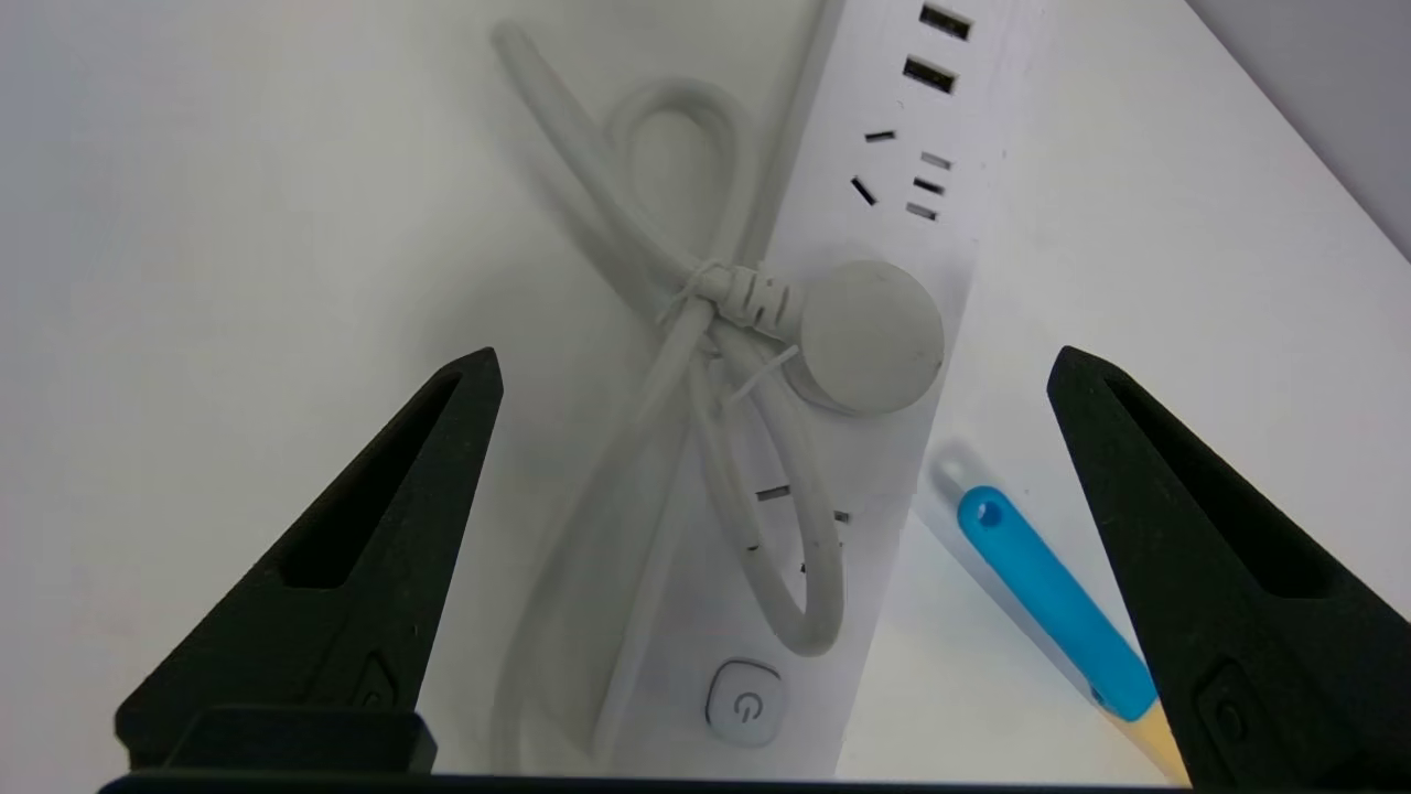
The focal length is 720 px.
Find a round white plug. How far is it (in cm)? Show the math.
Location: (864, 367)
Opposite edges: (849, 412), (892, 265)
Size in the image = sqrt((892 - 849)^2 + (412 - 265)^2) = 153 px
Actual size: about 3.3 cm
Distance from the camera = focal length * actual size / size in the image = 720 * 3.3 / 153 = 15.5 cm
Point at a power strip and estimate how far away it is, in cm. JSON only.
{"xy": [898, 125], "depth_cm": 16.8}
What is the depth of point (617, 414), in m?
0.183
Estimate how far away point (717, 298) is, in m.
0.159
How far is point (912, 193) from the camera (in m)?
0.169
